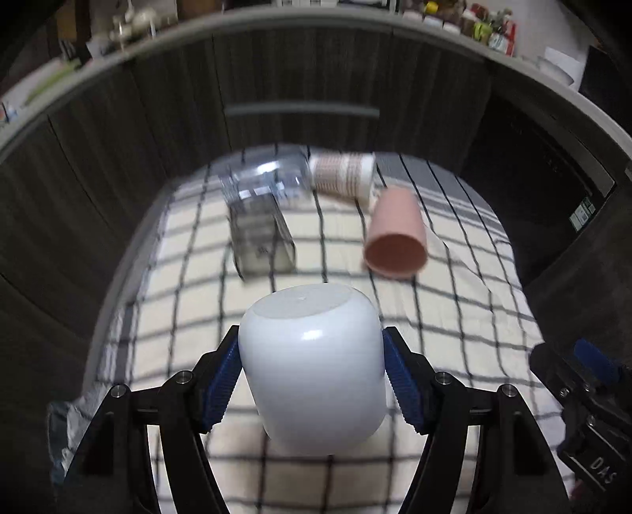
1. What's the z-distance of the checked cloth at pixel (454, 300) from the camera, in inches?
10.4in
2. distance the surface at (438, 399) and the surface at (217, 308)
Answer in inches.
9.5in
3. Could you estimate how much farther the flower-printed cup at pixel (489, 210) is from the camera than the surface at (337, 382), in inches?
I can't see the flower-printed cup here.
4. Tell me how far into the scene the surface at (284, 257) sits, measured from the camera. Answer in inches.
11.6in
5. Where in the image do you see a white cup, and how far from the camera (in inches)?
(311, 372), 3.2in
